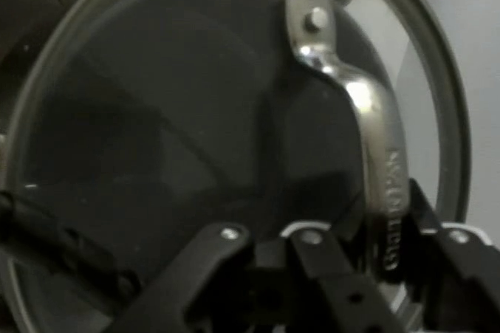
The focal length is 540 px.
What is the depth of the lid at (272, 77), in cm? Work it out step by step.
True size ≈ 13.3 cm
Edges: (6, 131), (444, 43)
Apparent size = √((444 - 6)² + (131 - 43)²) = 447 px
Depth = focal length × true size / apparent size = 540 × 13.3 / 447 = 16.1 cm
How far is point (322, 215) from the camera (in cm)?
17.7
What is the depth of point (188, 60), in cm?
15.0
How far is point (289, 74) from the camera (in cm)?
16.0
